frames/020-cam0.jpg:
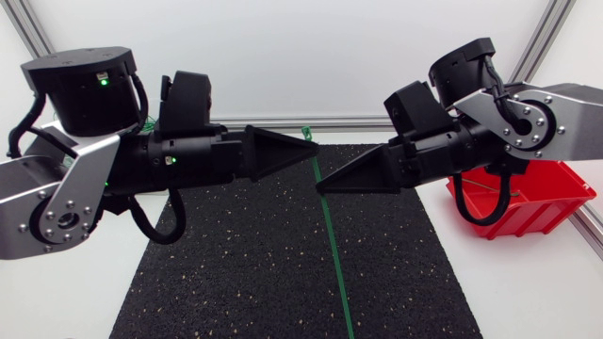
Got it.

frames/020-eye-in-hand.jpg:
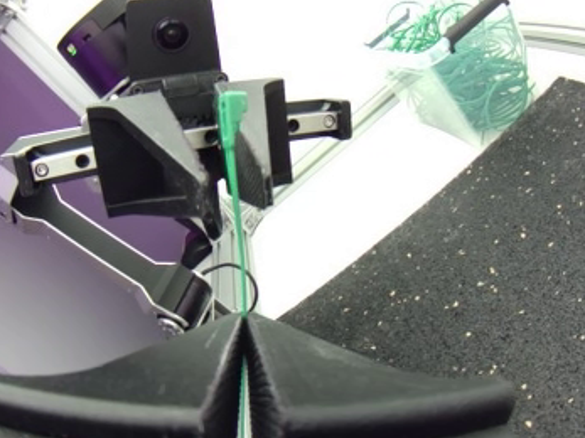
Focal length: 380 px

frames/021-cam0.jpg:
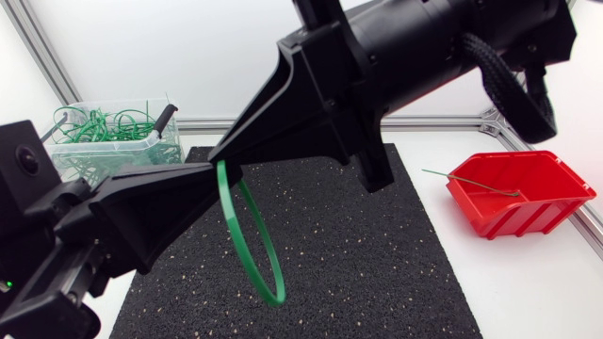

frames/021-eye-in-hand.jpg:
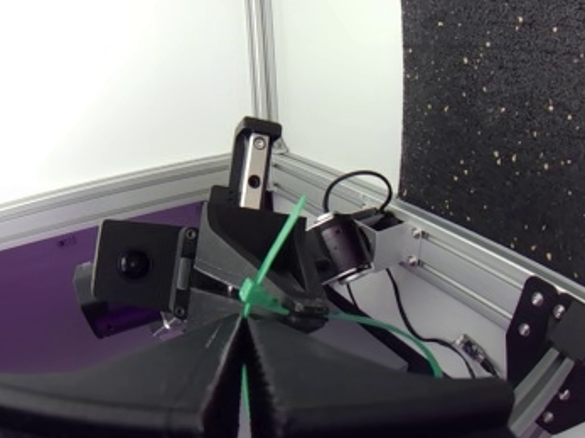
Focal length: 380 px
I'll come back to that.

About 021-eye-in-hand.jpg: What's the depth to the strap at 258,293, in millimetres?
105 mm
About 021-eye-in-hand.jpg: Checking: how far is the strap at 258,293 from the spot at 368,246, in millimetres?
378 mm
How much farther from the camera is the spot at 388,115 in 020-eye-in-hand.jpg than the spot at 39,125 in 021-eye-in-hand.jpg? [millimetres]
208 mm
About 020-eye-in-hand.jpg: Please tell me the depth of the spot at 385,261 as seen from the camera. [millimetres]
468 mm
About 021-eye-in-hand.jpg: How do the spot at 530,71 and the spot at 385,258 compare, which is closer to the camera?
The spot at 530,71
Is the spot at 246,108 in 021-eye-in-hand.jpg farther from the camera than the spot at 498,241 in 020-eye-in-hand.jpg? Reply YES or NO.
YES
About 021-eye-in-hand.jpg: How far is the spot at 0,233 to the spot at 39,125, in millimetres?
209 mm
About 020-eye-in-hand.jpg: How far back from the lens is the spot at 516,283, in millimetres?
315 mm
